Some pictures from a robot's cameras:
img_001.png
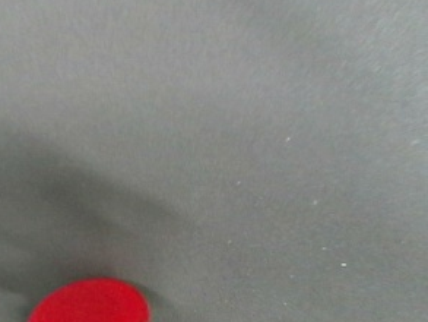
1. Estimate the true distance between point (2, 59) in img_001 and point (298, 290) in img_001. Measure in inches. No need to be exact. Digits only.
5
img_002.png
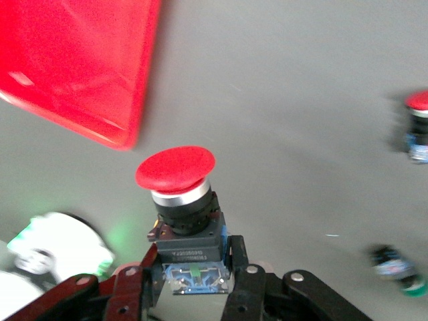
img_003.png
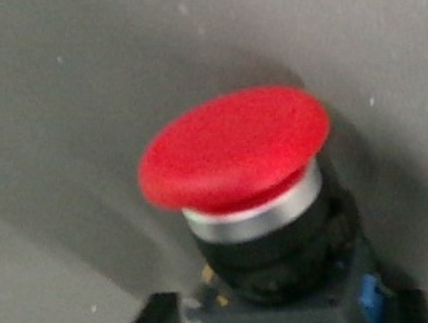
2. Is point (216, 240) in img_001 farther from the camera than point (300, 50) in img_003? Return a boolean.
true
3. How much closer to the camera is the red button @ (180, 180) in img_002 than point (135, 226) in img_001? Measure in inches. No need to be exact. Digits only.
3
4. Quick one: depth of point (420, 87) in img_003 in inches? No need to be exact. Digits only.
5
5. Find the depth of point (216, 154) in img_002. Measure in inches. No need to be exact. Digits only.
16
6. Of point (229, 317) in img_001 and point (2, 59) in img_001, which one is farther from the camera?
point (229, 317) in img_001
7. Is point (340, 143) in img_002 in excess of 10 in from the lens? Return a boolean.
true
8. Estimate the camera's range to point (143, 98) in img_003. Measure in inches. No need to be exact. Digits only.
6
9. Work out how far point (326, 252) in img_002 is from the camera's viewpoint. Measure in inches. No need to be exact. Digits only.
17
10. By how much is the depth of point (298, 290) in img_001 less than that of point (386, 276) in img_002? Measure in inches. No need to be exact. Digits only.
9
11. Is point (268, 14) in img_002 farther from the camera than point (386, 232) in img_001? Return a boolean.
true
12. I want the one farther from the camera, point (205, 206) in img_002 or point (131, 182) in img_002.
point (131, 182) in img_002
